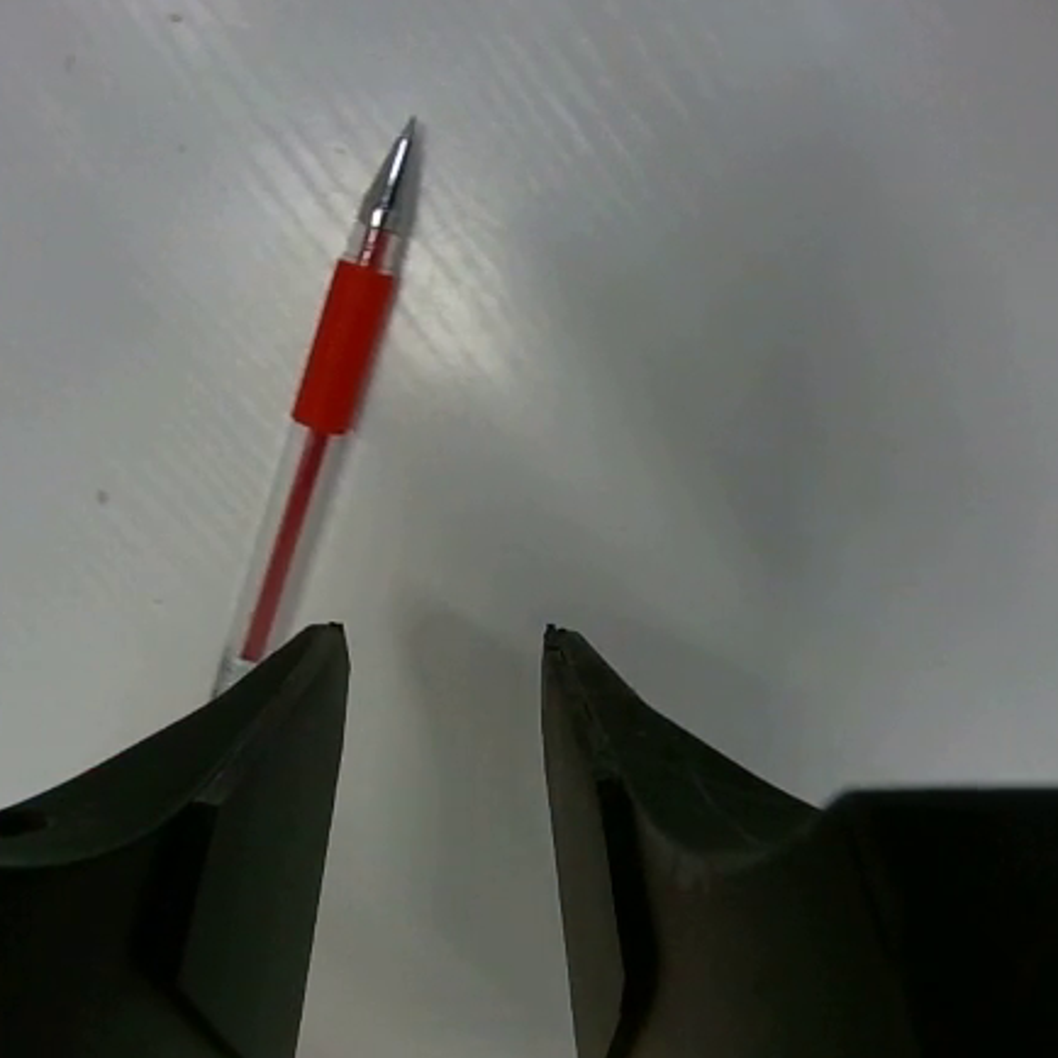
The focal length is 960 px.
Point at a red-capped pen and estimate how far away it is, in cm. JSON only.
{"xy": [354, 315], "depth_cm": 16.5}
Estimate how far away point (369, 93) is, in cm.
16.2
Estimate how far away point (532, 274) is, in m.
0.167
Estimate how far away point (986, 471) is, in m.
0.169
